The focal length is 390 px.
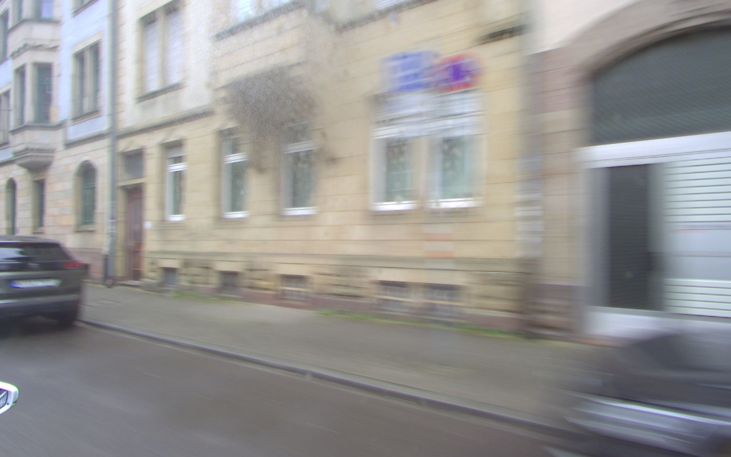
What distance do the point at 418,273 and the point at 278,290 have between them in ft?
10.8

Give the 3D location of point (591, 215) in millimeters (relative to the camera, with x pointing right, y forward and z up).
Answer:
(3185, 5526, 176)

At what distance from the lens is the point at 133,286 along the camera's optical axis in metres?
11.4

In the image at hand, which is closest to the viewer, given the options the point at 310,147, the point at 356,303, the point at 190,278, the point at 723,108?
the point at 723,108

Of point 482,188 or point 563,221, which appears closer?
point 563,221

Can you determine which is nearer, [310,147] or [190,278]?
[310,147]

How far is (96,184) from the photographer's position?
13443 mm

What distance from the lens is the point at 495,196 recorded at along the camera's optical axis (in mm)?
6030

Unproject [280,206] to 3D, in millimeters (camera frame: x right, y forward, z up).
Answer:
(-1851, 8604, 463)

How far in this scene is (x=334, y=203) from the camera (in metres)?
7.69

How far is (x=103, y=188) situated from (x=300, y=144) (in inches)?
319

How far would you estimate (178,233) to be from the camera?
10.4m

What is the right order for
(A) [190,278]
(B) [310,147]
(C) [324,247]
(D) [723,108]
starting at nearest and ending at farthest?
(D) [723,108], (C) [324,247], (B) [310,147], (A) [190,278]

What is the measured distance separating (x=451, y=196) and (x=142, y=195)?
31.1 feet

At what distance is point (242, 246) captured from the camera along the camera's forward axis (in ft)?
29.7

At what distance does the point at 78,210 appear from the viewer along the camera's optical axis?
44.7 ft

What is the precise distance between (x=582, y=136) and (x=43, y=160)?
56.3ft

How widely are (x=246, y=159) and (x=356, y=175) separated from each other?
2.68 m

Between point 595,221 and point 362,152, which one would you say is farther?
point 362,152

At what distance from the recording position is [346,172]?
7.54 m

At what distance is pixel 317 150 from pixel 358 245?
199cm

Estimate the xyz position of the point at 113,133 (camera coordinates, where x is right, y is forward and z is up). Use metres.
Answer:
(-7.85, 12.33, 2.82)

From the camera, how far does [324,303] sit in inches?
299
